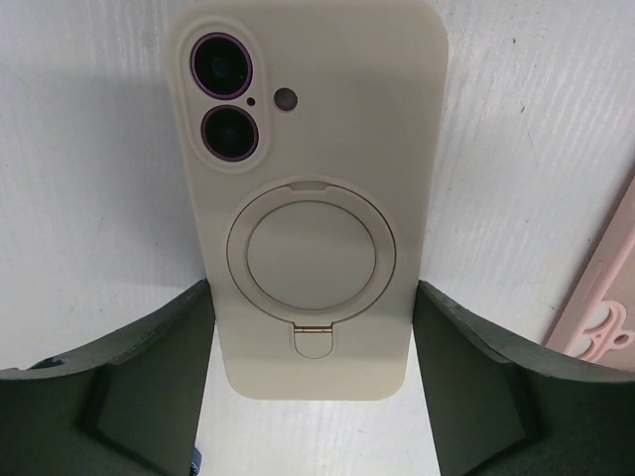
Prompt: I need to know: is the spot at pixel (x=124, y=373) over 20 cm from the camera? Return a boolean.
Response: False

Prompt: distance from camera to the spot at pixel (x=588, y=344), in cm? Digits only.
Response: 16.4

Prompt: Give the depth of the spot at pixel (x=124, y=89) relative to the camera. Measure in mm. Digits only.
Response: 110

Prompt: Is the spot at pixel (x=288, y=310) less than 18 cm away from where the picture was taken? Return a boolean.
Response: True

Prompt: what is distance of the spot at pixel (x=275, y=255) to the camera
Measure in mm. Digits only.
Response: 124

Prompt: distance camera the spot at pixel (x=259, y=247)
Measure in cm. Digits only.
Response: 12.3

